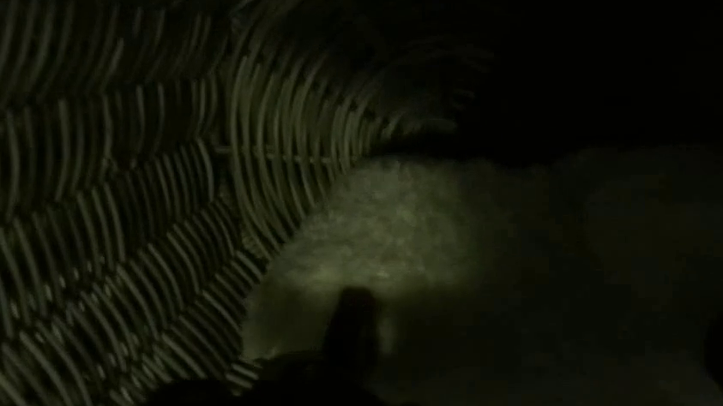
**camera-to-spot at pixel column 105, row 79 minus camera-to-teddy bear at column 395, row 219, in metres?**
0.035 m

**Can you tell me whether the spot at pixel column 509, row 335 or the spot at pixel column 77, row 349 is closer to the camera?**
the spot at pixel column 509, row 335

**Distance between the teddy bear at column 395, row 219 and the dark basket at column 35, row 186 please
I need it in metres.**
0.100 m

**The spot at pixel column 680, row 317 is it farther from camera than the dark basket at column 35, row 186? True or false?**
false

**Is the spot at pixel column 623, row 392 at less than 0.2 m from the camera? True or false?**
true

